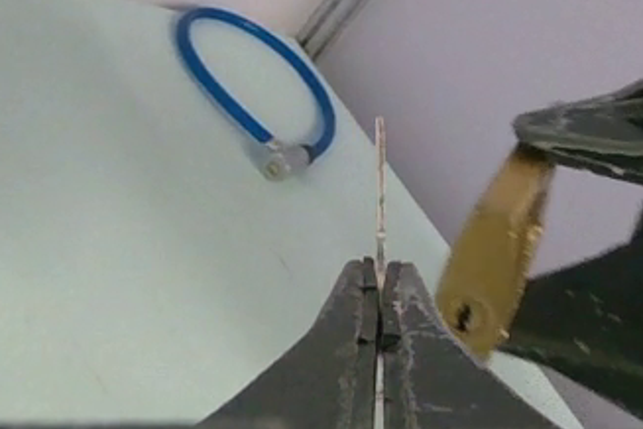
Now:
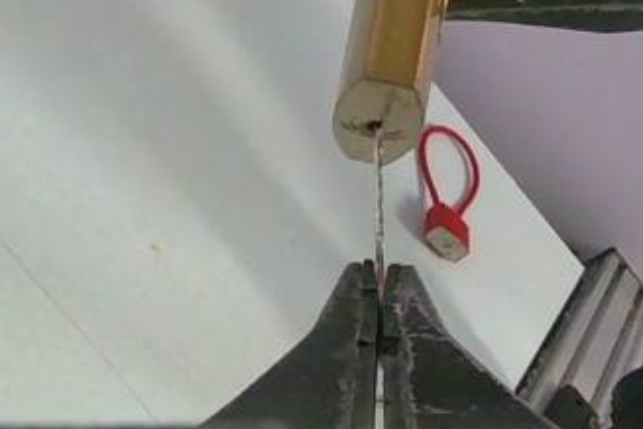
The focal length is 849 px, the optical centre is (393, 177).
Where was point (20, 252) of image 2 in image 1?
out of view
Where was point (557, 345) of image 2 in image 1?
out of view
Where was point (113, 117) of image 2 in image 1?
hidden
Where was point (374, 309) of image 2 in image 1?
on the gripper
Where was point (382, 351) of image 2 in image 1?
on the gripper
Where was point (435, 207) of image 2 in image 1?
out of view
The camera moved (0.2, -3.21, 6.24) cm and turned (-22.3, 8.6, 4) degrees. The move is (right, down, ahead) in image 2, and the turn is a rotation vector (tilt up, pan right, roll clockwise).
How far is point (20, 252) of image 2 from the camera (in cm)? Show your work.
Same point in image 1: out of view, so can't triangulate
Depth by eye ≈ 38.9 cm
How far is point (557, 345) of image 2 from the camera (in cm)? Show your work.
Same point in image 1: out of view, so can't triangulate
Depth by eye ≈ 64.2 cm
